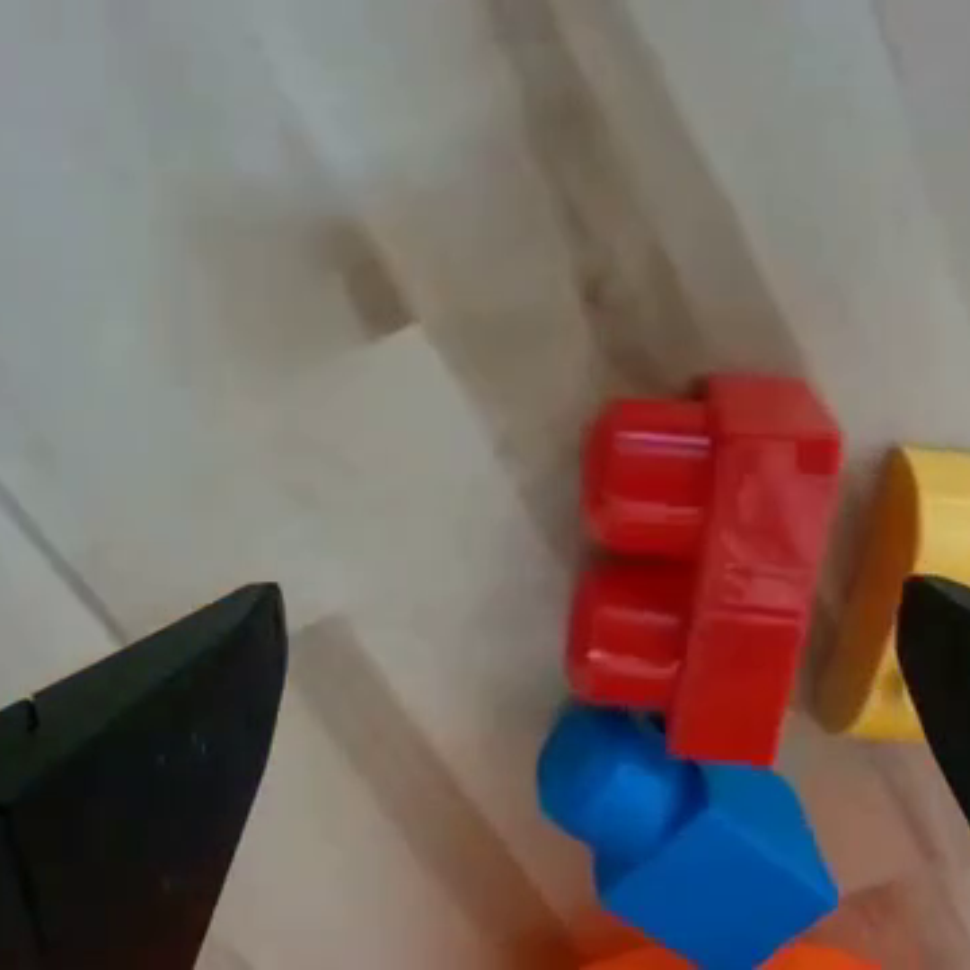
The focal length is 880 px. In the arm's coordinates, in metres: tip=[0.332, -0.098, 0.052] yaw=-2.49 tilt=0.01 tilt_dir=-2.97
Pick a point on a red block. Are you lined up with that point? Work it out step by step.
Red block: pixel (712, 470)
Spot straight below the gripper: (592, 506)
Error right in the picture ≈ 0.019 m
Error up in the picture ≈ 0.008 m
Picture right, in the arm's axes = (cos(yaw), sin(yaw)) = (cos(-2.49), sin(-2.49)) = (-0.795, -0.606)
Picture up, in the arm's axes = (-sin(yaw), cos(yaw)) = (0.606, -0.795)
Move = error right × picture right + error up × picture up = 0.019 × (-0.795, -0.606) + 0.008 × (0.606, -0.795) = (-0.010, -0.018) m
Target = tip + move = (0.332, -0.098) + (-0.010, -0.018) = (0.322, -0.116) m
Length of the move = √((-0.010)² + (-0.018)²) = 0.021 m
Lined up (within 0.02 m)? 0.021 ≥ 0.02, so no
